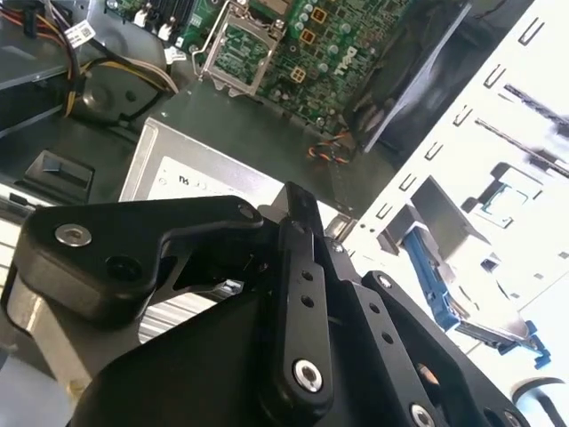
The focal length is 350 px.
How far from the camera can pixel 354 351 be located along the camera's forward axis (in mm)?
81

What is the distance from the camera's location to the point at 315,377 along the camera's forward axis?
0.205 feet

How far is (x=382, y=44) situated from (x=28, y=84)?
0.917 ft

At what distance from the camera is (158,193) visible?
0.738ft

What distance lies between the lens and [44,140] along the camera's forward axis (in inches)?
10.90

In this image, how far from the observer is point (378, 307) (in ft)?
0.303

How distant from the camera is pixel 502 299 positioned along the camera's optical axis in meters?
0.343

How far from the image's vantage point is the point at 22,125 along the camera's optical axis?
0.259 meters

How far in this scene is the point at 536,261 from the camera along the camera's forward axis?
0.449m

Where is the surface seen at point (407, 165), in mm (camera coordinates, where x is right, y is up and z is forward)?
(69, 26, 195)

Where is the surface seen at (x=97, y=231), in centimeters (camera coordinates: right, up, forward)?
(-4.0, -0.4, 7.5)

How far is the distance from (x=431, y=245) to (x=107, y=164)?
1.062 feet

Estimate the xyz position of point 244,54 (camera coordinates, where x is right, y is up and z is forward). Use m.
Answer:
(-0.035, 0.141, 0.312)

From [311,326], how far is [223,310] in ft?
0.065

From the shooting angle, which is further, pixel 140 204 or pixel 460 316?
pixel 460 316

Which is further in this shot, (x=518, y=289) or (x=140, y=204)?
(x=518, y=289)

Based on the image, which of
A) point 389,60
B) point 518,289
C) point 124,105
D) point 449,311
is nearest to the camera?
point 389,60

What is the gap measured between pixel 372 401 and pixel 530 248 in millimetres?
473

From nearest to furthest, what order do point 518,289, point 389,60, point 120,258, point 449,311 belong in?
point 120,258
point 389,60
point 449,311
point 518,289

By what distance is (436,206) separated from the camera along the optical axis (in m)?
0.314

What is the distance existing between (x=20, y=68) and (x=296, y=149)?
0.670ft

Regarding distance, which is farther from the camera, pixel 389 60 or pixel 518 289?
pixel 518 289

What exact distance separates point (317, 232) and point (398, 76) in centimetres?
14.2
